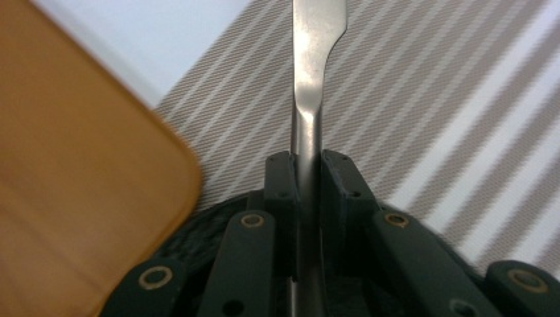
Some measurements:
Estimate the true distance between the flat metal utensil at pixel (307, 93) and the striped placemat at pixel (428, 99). 4.5 inches
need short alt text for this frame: Black gripper jaws holding a metal utensil over a striped surface.
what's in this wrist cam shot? A black gripper is holding a shiny metal utensil, probably a knife, above a striped surface, with a brown rounded-corner object on the left.
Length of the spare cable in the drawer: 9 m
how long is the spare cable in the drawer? The spare cable in the drawer is 9 m long.
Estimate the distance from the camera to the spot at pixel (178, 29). 7.9 inches
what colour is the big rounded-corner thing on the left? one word Brown
